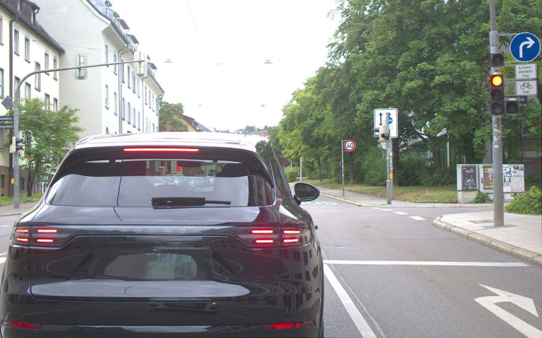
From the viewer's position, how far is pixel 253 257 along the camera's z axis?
534 centimetres

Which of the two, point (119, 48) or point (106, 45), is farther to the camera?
point (119, 48)

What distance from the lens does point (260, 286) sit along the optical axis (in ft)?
17.5

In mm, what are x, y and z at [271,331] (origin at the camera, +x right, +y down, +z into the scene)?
(16, 907, 5322)

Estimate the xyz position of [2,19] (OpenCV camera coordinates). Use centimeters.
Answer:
(-1414, -774, 5135)

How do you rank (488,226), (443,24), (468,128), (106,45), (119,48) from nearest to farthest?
(488,226)
(468,128)
(443,24)
(106,45)
(119,48)

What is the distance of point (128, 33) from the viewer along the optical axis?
240 ft

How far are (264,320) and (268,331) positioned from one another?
0.08 m

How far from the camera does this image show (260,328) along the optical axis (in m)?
5.36

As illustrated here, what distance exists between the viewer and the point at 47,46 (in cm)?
6196

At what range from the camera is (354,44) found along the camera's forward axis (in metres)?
51.0

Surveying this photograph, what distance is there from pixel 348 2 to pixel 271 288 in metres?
50.3

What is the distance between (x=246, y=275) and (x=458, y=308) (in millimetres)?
5132

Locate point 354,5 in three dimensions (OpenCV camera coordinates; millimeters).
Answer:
(4848, -9049, 54780)

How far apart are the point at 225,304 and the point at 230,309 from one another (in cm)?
5

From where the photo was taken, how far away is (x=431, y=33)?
42.4 meters

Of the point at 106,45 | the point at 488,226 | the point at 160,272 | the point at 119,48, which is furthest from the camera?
the point at 119,48

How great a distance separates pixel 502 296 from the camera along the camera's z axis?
35.1 feet

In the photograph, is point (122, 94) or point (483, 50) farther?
point (122, 94)

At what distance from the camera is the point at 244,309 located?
5.35 metres

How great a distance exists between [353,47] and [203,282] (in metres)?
46.3

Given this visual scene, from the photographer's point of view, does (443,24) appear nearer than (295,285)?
No

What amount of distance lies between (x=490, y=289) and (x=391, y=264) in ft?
9.10
